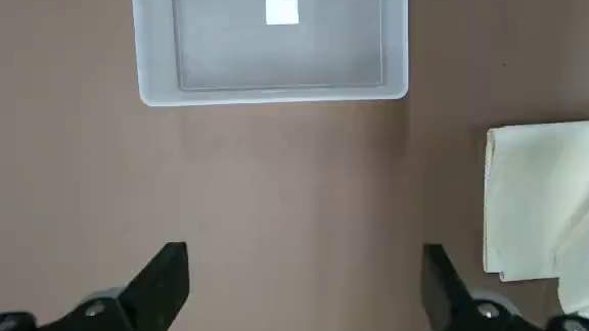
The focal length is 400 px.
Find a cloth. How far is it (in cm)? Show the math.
Pixel: (548, 172)
Opposite edges: (563, 307), (570, 123)
Span in pixels = sqrt((570 - 563)^2 + (307 - 123)^2) = 184 px
Real span ≈ 29.0 cm
Depth = focal length * real span / span in pixels = 400 * 29.0 / 184 = 63.0 cm
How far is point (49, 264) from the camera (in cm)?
59.6
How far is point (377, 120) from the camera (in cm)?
58.3
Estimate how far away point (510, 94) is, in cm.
58.3
